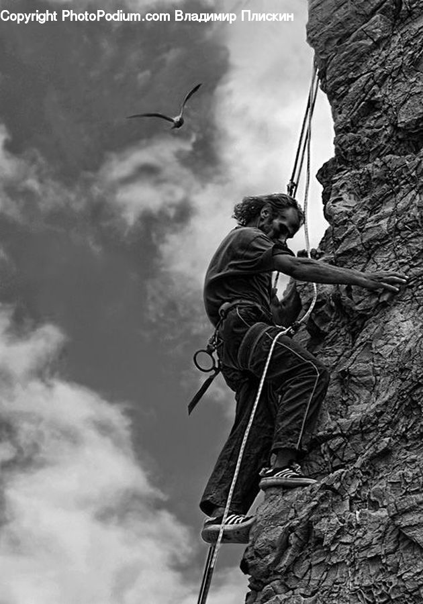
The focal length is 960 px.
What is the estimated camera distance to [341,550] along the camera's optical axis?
6328 millimetres

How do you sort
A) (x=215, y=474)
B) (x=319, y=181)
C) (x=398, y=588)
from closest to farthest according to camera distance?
(x=398, y=588)
(x=215, y=474)
(x=319, y=181)

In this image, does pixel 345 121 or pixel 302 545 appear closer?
pixel 302 545

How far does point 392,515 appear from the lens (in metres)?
6.23

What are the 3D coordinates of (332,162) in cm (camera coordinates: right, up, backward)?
(112, 129, -894)

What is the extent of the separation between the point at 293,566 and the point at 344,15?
550 cm

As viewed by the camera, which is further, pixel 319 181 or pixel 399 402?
pixel 319 181

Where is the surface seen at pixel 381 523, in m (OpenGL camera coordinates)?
(1.10, -1.43, -6.24)

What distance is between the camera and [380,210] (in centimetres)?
791

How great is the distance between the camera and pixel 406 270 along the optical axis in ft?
24.2

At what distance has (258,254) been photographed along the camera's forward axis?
7.75 m

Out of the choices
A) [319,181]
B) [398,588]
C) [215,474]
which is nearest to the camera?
[398,588]

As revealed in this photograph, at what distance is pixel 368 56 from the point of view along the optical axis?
8961mm

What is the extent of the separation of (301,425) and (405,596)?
1.62 m

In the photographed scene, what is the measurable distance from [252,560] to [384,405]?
143 centimetres

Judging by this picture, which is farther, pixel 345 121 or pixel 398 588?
pixel 345 121

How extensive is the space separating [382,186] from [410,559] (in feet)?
10.8

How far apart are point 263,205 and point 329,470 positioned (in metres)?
2.48

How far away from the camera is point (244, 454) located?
24.8ft

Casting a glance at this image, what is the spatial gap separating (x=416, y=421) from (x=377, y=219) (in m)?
1.92

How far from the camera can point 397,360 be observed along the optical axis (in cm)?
701

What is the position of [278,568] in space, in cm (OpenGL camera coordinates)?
(46, -183, -659)

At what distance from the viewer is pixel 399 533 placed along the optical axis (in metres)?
6.15
